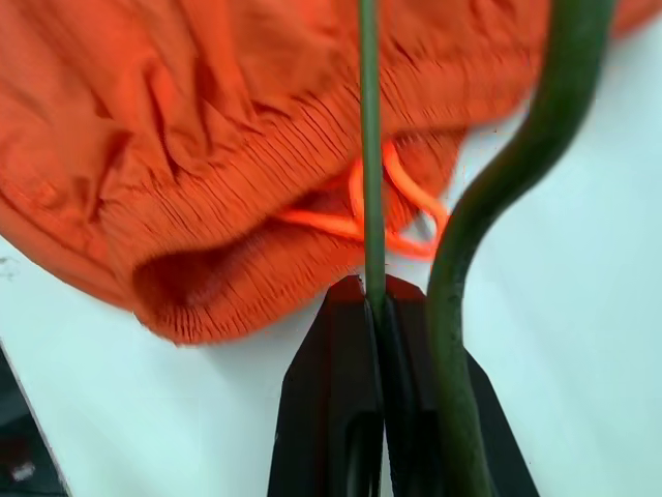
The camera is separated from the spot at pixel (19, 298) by 13.3 centimeters.
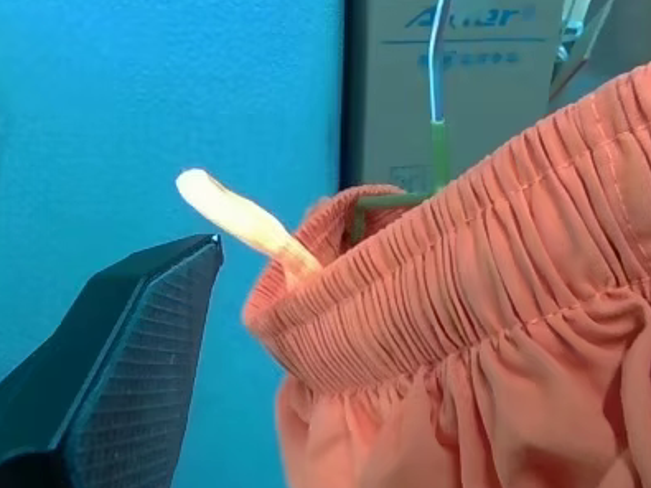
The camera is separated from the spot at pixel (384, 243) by 11.7 centimeters.
